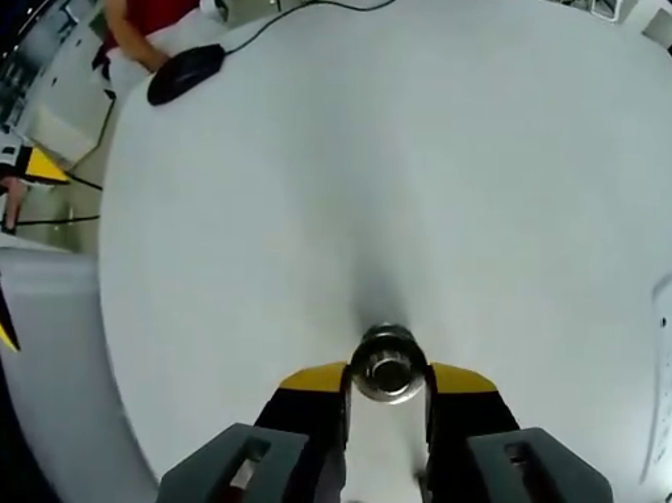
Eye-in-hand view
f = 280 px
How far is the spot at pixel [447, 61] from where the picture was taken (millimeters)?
207
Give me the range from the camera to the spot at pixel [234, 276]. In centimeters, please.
20
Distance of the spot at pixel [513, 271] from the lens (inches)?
7
